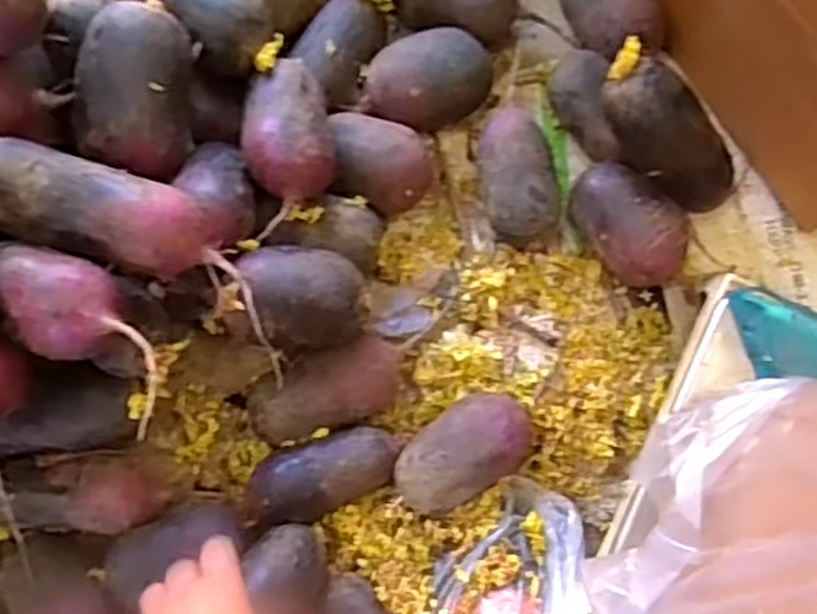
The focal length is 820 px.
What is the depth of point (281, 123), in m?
0.546
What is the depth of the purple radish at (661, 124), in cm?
58.9
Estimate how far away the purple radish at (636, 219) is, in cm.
62.4
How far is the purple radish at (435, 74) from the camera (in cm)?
63.1
